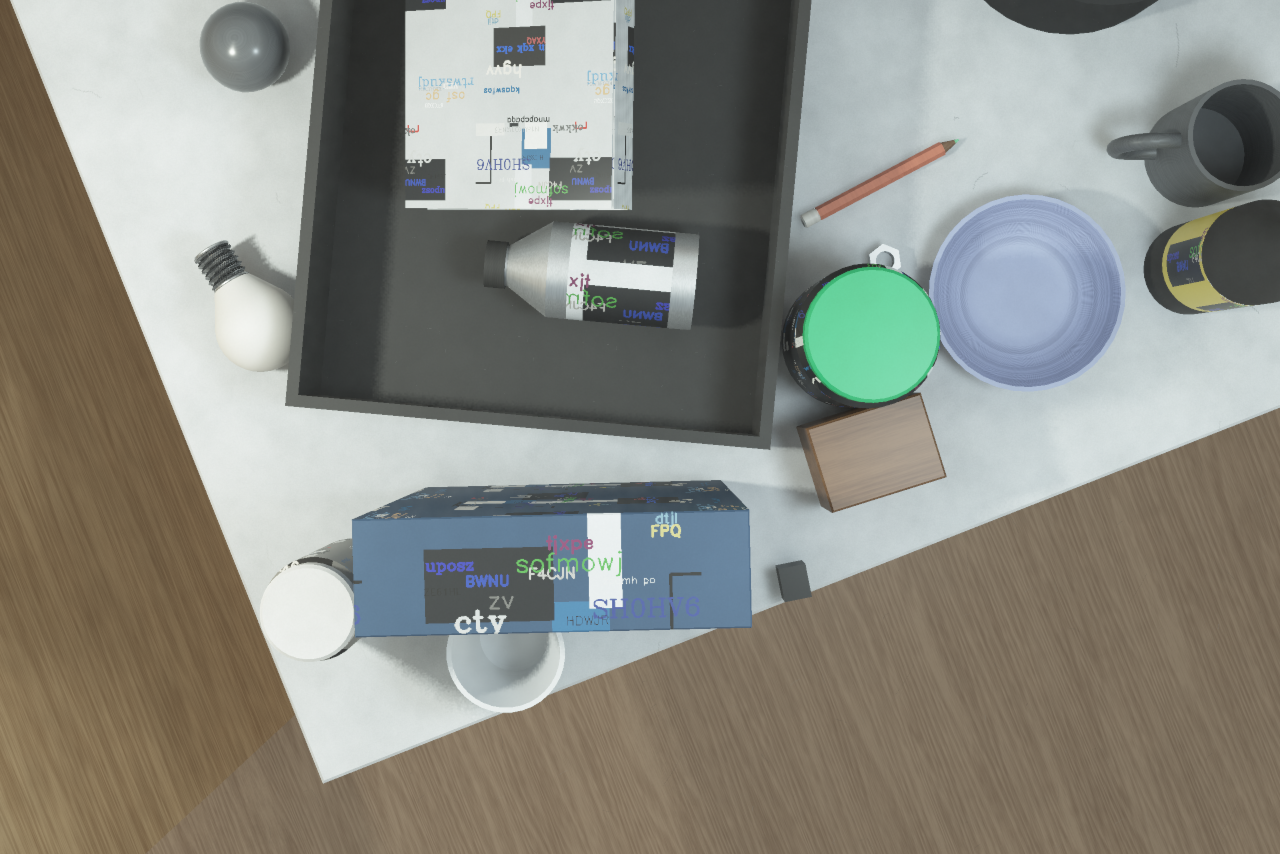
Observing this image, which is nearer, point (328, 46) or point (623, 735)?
point (328, 46)

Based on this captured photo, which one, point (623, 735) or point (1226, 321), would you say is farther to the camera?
point (623, 735)

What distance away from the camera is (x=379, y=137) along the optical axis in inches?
43.60

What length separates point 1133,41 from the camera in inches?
43.69

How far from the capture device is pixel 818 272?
3.649 feet

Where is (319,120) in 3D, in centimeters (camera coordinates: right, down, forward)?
(-19.7, -18.8, 103.5)

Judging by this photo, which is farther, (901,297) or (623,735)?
(623,735)

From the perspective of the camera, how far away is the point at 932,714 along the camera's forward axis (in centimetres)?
188.4

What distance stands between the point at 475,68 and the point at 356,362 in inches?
8.58

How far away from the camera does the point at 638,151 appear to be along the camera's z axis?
1108mm

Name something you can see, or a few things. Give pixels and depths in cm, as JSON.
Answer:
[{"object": "box", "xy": [553, 560], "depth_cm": 82.5}, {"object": "mug", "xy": [1219, 141], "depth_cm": 110.7}]

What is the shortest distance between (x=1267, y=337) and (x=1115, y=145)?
6.94 inches

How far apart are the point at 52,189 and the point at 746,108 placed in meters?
0.784

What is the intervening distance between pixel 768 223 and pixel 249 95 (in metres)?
0.352

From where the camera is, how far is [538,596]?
825 millimetres

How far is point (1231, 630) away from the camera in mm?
1882

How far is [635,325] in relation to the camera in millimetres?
1110

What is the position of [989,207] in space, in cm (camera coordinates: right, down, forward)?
(22.4, -14.1, 108.2)
